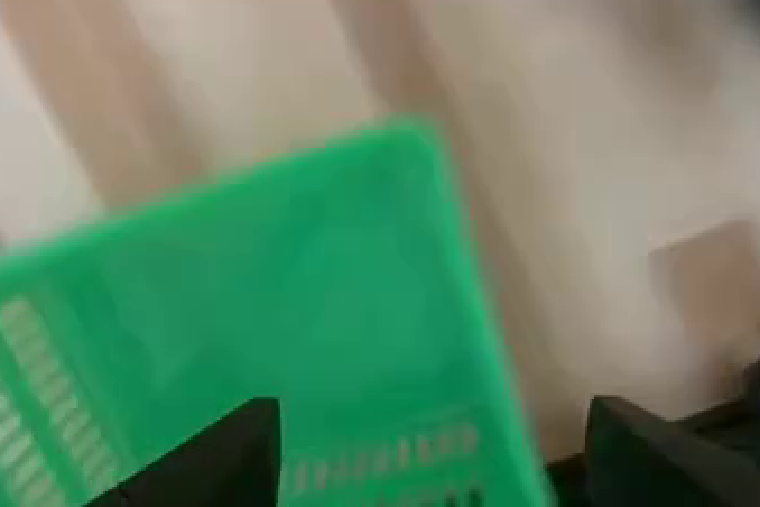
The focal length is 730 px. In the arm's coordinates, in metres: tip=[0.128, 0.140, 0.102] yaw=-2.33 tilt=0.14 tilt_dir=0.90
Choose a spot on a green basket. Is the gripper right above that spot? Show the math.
Green basket: at (232, 317)
Going straight down, the gripper lands at: (459, 219)
Offset right in the image ≈ -0.075 m
Offset up in the image ≈ -0.036 m
Image right, in the arm's axes = (cos(yaw), sin(yaw)) = (cos(-2.33), sin(-2.33)) = (-0.688, -0.725)
Image up, in the arm's axes = (-sin(yaw), cos(yaw)) = (0.725, -0.688)
Move = offset right * image right + offset up * image up = -0.075 * (-0.688, -0.725) + (-0.036) * (0.725, -0.688) = (0.025, 0.079) m
New position = tip + move = (0.128, 0.140) + (0.025, 0.079) = (0.153, 0.219) m
Distance to move = sqrt(0.025^2 + 0.079^2) = 0.083 m
Lined up (within 0.02 m)? 0.083 >= 0.02, so no
